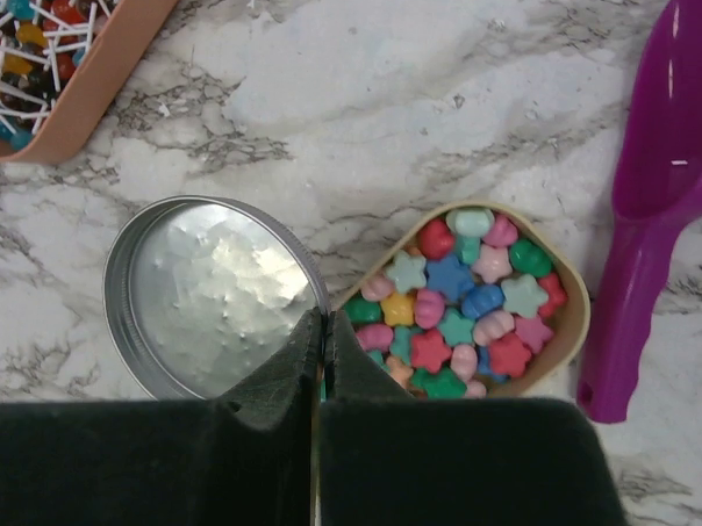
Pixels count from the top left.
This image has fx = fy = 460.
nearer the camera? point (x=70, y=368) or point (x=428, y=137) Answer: point (x=428, y=137)
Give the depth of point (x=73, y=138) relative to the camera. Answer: 0.287 metres
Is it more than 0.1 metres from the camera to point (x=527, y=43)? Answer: yes
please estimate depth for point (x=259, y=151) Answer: 0.285 metres
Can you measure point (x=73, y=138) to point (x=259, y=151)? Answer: 0.120 metres
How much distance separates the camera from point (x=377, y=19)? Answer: 0.264 metres
